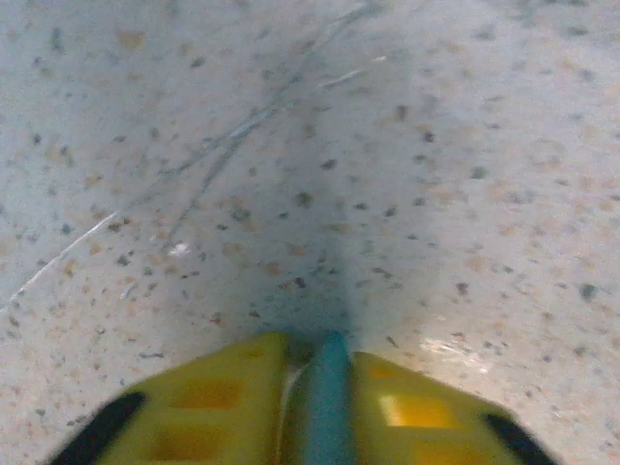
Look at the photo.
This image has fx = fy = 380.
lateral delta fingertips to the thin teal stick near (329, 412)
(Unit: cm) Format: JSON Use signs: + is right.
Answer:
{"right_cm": 0.3}
